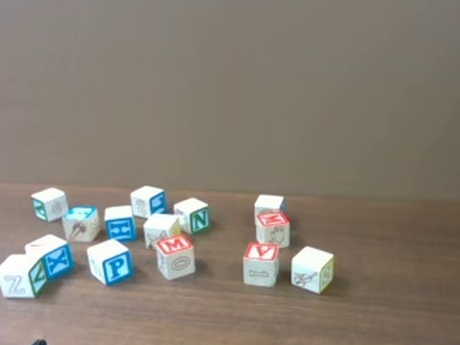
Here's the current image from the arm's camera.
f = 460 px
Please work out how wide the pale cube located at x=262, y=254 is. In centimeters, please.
3.4
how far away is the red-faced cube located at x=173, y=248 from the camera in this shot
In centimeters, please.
44.6
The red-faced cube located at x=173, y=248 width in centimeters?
3.4
